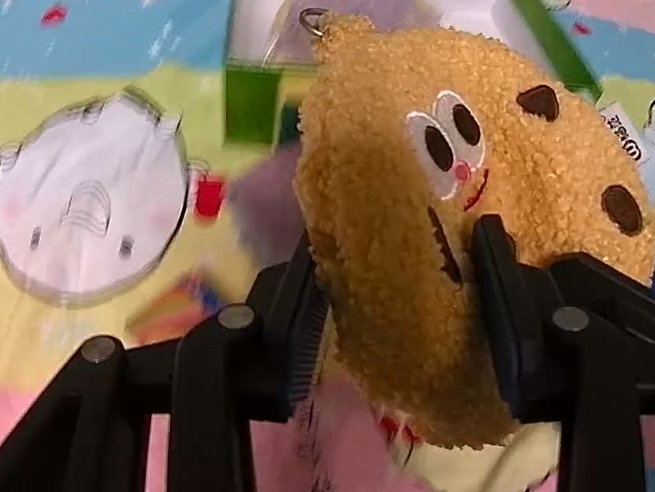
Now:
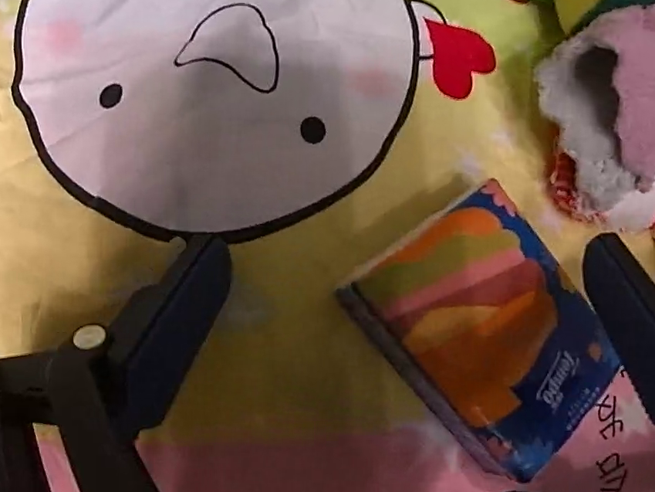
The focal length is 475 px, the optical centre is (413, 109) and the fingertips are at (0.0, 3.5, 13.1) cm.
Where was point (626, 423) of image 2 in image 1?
[320, 424]
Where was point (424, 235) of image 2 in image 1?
[158, 294]
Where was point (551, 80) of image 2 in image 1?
[238, 206]
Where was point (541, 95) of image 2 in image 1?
[236, 215]
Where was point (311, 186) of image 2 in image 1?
[124, 275]
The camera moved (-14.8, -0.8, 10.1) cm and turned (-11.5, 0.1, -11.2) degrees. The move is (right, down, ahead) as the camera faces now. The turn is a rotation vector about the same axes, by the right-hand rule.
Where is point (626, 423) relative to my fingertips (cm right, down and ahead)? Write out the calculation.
Same point in image 1: (320, 424)
Lens distortion: too large to triangulate
Depth ≈ 12.8 cm
Right of the camera ≈ 7.5 cm
Down from the camera ≈ 11.1 cm
Offset = (right, down, depth) - fingertips = (7.5, 11.1, 12.8) - (0.0, 3.5, 13.1) = (7.5, 7.6, -0.3) cm
Is that point where the fingertips would close? no
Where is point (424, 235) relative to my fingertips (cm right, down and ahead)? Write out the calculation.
Same point in image 1: (158, 294)
Lens distortion: too large to triangulate
Depth ≈ 11.8 cm
Right of the camera = (x - centre x) · depth / focal length = (424 - 413) · 11.8 / 475 = 0.3 cm
Down from the camera = (y - centre y) · depth / focal length = (235 - 109) · 11.8 / 475 = 3.1 cm
Offset = (right, down, depth) - fingertips = (0.3, 3.1, 11.8) - (0.0, 3.5, 13.1) = (0.3, -0.4, -1.3) cm
Is that point where the fingertips would close? yes
